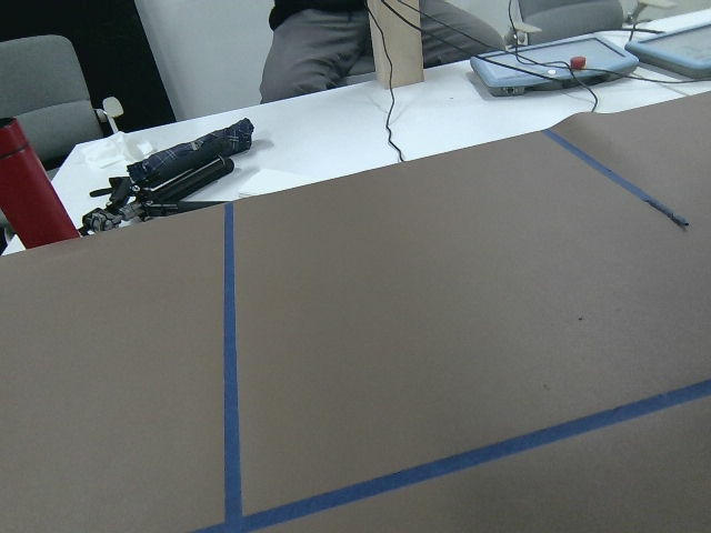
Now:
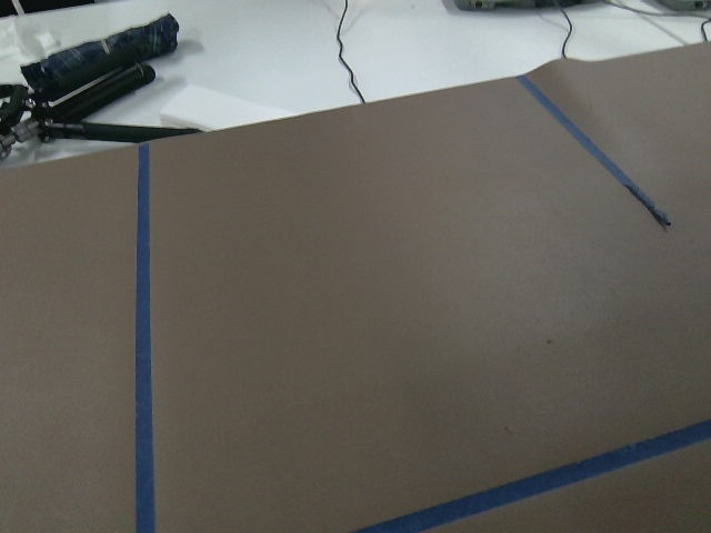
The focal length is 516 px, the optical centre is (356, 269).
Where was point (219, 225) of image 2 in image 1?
[290, 254]
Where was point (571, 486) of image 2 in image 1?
[607, 427]
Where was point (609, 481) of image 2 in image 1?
[643, 421]
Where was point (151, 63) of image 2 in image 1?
[231, 157]
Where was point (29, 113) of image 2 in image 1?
[134, 198]
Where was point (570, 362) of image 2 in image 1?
[601, 334]
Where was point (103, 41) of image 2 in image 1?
[192, 142]
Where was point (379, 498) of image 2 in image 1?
[432, 440]
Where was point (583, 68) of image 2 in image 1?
[602, 118]
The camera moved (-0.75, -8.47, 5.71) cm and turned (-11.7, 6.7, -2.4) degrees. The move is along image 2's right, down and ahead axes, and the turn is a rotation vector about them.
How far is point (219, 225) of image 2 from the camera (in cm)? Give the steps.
In image 1: (290, 254)
Lens distortion: small
Corrected for the turn = (290, 254) rotated by (11.7, -6.7, 2.4) degrees = (227, 140)
Shift in y = 140 - 225 = -85 px
Pixels from centre = 140 - 269 = -129 px
Depth = (focal length · move down - pixels from centre · move ahead) / shift = (516 · (-8.47) - (-129) · 5.71) / (-85) = (-4370.52 - (-736.59)) / (-85) = -3633.93 / (-85) = 42.8 cm
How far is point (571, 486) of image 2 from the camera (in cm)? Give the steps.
In image 1: (607, 427)
Lens distortion: small
Corrected for the turn = (607, 427) rotated by (11.7, -6.7, 2.4) degrees = (524, 321)
Shift in y = 321 - 486 = -165 px
Pixels from centre = 321 - 269 = 52 px
Depth = (focal length · move down - pixels from centre · move ahead) / shift = (516 · (-8.47) - 52 · 5.71) / (-165) = (-4370.52 - 296.92) / (-165) = -4667.44 / (-165) = 28.3 cm
